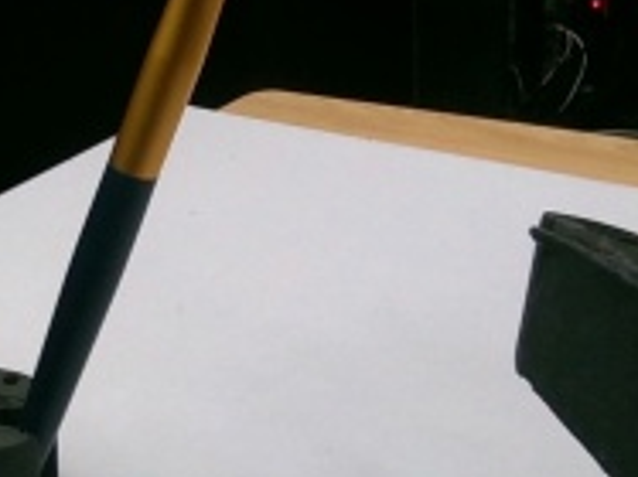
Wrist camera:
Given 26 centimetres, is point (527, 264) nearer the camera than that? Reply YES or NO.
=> NO
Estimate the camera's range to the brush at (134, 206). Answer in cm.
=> 10.1 centimetres
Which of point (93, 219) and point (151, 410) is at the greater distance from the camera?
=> point (151, 410)
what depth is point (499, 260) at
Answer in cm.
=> 38.3 centimetres
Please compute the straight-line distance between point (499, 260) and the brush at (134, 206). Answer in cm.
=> 30.3 centimetres
